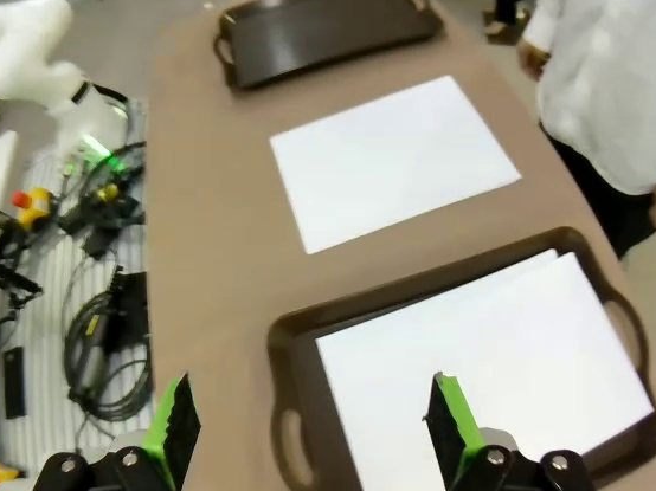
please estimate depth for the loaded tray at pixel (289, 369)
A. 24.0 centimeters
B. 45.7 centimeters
B. 45.7 centimeters
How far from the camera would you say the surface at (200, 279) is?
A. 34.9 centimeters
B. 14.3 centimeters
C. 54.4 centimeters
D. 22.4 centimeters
C. 54.4 centimeters
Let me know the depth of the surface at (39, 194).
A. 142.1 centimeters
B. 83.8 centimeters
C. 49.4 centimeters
B. 83.8 centimeters
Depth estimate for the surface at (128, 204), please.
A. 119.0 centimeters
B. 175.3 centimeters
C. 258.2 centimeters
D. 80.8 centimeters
D. 80.8 centimeters
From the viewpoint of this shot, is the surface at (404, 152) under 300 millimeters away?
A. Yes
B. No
B. No
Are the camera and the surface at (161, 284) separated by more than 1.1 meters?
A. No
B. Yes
A. No
